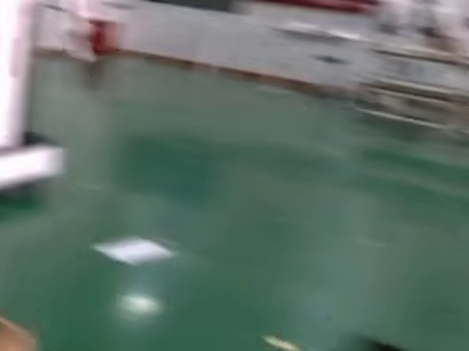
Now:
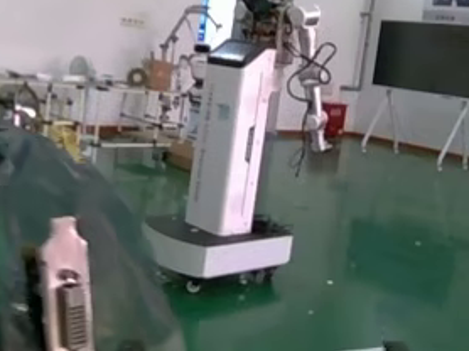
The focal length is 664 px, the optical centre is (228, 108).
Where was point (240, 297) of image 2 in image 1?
[9, 210]
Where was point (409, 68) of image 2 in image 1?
out of view
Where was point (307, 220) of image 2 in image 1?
[77, 133]
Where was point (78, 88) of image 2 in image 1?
out of view
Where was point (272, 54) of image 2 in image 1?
out of view
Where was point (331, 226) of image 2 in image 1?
[101, 138]
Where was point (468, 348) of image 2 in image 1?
[224, 233]
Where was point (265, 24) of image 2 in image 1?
out of view
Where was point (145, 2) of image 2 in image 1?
out of view
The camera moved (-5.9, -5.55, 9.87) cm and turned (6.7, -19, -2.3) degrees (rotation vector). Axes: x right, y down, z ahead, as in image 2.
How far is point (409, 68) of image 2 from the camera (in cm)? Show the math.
In image 1: out of view, so can't triangulate
Depth ≈ 704.5 cm
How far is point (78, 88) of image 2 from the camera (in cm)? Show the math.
In image 1: out of view, so can't triangulate
Depth ≈ 572.5 cm
